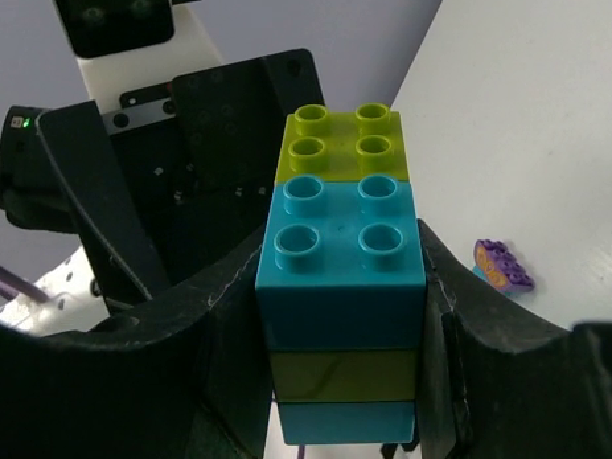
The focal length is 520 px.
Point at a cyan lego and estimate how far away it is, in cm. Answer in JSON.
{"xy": [340, 277], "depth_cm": 9.7}
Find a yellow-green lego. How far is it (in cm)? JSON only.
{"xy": [335, 146], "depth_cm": 13.3}
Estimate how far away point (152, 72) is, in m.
0.221
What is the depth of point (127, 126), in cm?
21.0
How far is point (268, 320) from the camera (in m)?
0.100
